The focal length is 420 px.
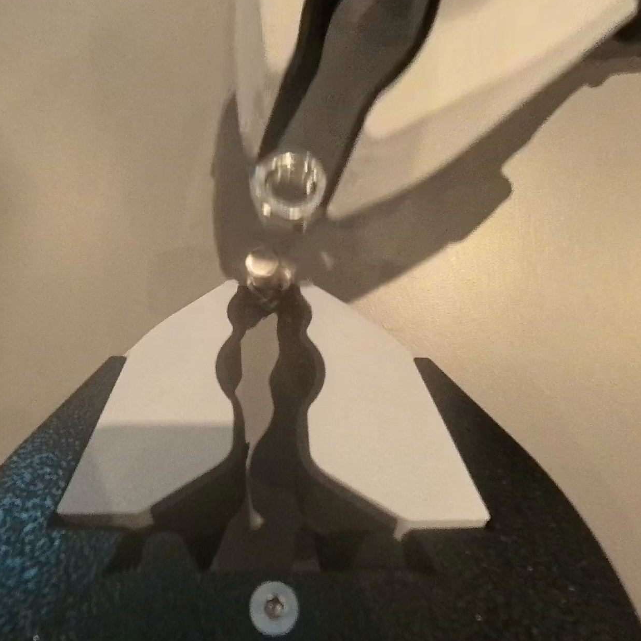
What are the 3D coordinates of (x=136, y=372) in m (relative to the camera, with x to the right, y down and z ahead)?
(-0.041, 0.011, 0.086)

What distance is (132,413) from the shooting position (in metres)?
0.077

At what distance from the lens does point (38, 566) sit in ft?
0.173

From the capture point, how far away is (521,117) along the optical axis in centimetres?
15.8

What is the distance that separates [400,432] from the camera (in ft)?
0.262

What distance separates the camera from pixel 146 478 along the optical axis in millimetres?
66

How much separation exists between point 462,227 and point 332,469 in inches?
4.32

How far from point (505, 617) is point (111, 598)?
0.049m

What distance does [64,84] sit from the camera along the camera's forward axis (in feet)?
0.510

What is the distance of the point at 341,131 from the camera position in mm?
155

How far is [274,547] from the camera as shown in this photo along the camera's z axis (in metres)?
0.137

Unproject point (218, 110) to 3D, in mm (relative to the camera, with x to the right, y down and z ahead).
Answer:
(-41, -80, 156)

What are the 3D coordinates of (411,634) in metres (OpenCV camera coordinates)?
(0.010, 0.036, 0.050)

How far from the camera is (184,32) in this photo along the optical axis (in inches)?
6.27

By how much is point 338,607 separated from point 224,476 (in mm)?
27

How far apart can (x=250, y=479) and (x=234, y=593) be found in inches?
3.66
